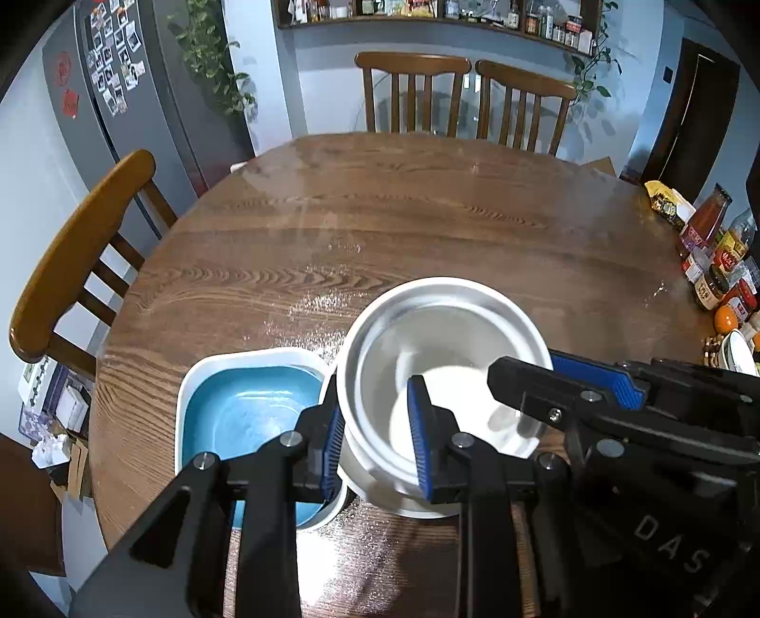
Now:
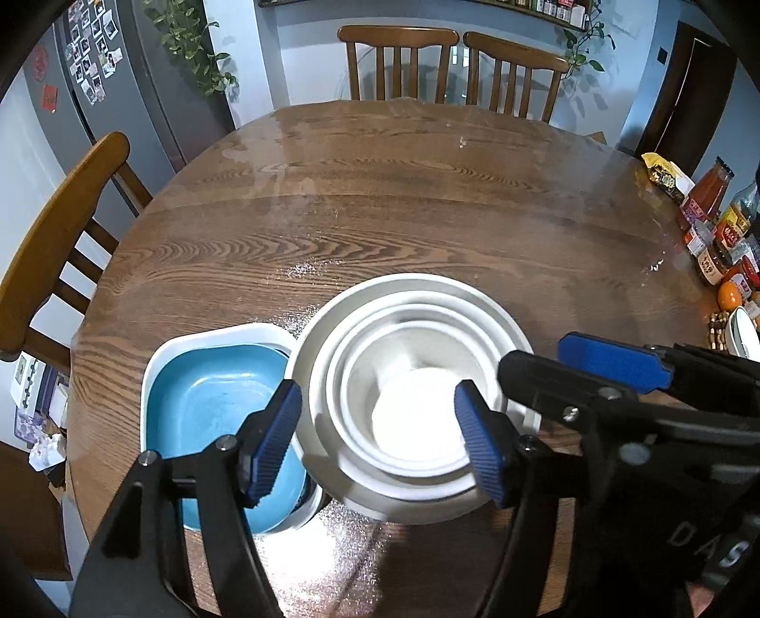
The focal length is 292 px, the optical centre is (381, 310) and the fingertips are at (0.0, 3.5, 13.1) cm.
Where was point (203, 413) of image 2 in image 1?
[238, 425]
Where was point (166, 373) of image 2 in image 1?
[204, 388]
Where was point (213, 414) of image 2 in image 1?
[248, 425]
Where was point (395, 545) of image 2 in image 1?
[410, 542]
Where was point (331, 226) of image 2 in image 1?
[353, 260]
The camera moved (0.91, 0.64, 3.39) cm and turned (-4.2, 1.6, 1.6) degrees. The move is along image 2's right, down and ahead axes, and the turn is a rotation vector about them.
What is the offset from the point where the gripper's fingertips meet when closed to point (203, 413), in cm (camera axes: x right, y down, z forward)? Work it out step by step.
In image 1: (238, 425)
Lens distortion: too large to triangulate
Depth by eye ≈ 17.4 cm
Right of the camera ≈ -12.9 cm
Down from the camera ≈ 7.5 cm
From the fingertips = (right, down, depth) − fingertips = (-12.9, 7.5, 17.4) − (0.0, 3.5, 13.1) = (-12.9, 4.0, 4.3) cm
Between the fingers? no
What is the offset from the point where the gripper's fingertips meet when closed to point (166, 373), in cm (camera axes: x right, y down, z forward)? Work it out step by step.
In image 1: (204, 388)
Lens distortion: too large to triangulate
Depth by eye ≈ 16.9 cm
Right of the camera ≈ -15.9 cm
Down from the camera ≈ 4.7 cm
From the fingertips = (right, down, depth) − fingertips = (-15.9, 4.7, 16.9) − (0.0, 3.5, 13.1) = (-15.9, 1.2, 3.8) cm
Between the fingers? no
